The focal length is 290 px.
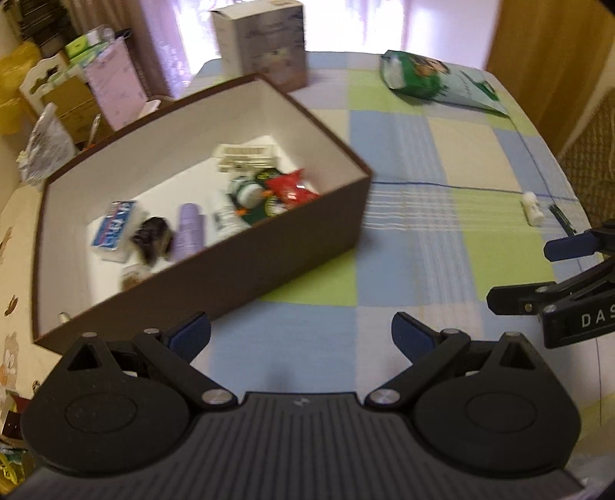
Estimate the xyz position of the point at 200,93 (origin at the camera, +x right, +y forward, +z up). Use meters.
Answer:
(-0.132, 0.323, 0.198)

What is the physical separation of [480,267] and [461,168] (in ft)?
0.559

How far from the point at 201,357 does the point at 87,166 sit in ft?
0.960

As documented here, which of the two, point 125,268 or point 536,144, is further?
point 536,144

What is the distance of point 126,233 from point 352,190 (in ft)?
0.948

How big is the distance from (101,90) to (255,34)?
85.3 cm

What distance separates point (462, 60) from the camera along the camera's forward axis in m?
0.689

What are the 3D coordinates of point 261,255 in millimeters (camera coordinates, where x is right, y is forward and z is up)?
(-32, 237, -9)

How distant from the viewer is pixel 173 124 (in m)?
0.336

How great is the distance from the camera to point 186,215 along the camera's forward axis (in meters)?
0.329

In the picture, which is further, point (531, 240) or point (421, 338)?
point (531, 240)

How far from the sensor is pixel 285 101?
31.5 centimetres

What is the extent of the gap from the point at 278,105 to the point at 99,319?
31.4 cm

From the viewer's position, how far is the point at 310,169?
0.346 m

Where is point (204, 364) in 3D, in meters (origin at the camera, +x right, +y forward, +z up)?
(-0.097, 0.260, -0.122)

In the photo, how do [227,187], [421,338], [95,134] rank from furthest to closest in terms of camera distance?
1. [95,134]
2. [227,187]
3. [421,338]

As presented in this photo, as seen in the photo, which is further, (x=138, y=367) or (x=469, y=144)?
(x=469, y=144)

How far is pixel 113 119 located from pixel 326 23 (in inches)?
44.25

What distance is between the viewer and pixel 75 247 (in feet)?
1.009

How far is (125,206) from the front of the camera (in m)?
0.339

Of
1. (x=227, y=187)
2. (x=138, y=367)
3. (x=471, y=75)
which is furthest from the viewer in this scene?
(x=471, y=75)

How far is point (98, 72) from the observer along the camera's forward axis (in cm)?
74.2

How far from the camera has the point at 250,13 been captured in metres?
0.336
